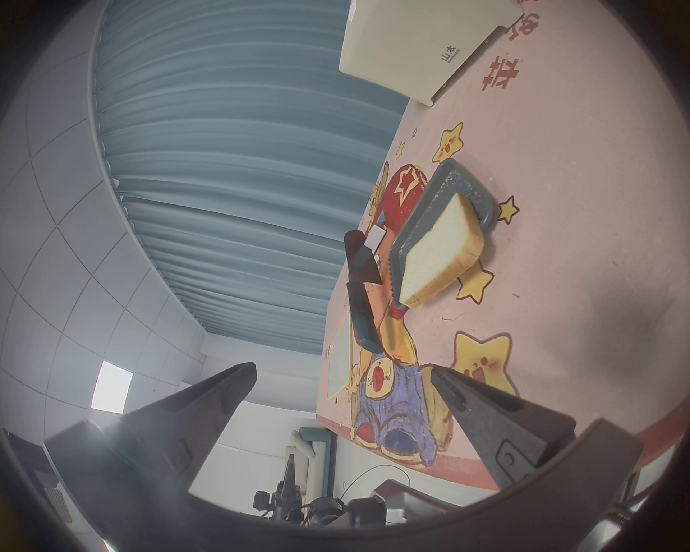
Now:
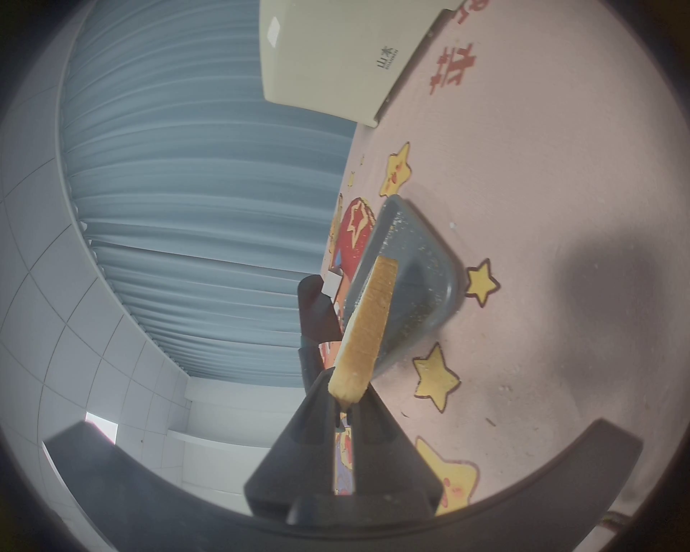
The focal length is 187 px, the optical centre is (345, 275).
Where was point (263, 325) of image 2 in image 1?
[285, 288]
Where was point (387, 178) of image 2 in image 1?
[440, 148]
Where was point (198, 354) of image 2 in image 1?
[218, 311]
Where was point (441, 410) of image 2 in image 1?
[478, 302]
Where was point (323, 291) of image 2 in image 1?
[366, 244]
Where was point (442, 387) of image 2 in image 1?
[479, 285]
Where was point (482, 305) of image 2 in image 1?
[508, 223]
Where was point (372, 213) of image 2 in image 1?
[424, 175]
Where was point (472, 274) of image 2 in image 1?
[502, 206]
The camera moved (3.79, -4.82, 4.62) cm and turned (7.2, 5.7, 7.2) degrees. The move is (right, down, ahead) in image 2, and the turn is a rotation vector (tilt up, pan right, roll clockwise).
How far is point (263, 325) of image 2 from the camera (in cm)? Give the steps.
Match in image 1: (285, 288)
Lens distortion: small
Corrected for the turn = (285, 288) rotated by (-7.2, -5.7, -7.2) degrees = (266, 322)
Shift in x = 266 − 263 = 3 px, too small to triangulate
Depth by eye ≈ 165.5 cm
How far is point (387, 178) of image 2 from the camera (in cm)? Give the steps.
Match in image 1: (440, 148)
Lens distortion: too large to triangulate
Depth by eye ≈ 17.9 cm
